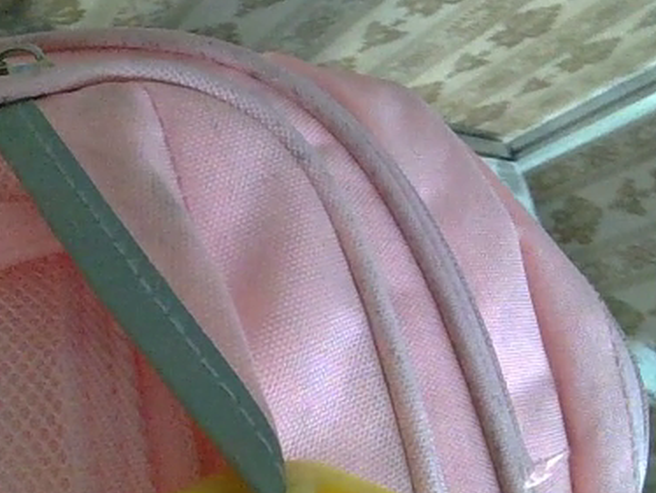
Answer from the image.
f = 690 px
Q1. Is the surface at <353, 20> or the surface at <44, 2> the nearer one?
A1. In the depth comparison of the surface at <353, 20> and the surface at <44, 2>, the closer one is the surface at <44, 2>.

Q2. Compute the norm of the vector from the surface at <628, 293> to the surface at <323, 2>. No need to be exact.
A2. From the surface at <628, 293> to the surface at <323, 2> it is 23 inches.

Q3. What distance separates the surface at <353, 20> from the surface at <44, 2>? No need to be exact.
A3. The distance separating the surface at <353, 20> and the surface at <44, 2> is roughly 10 inches.

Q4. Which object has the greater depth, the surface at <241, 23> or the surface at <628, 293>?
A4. Seen from the camera, of the surface at <241, 23> and the surface at <628, 293> the further one is the surface at <628, 293>.

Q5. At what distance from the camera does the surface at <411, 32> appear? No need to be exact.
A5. The surface at <411, 32> has a depth from the camera of 24 inches.

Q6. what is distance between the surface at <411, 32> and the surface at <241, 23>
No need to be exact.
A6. A string stretched from the surface at <411, 32> to the surface at <241, 23> would measure 6 inches.

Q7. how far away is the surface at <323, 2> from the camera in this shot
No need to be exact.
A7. The distance between the camera and the surface at <323, 2> comes out to 21 inches.

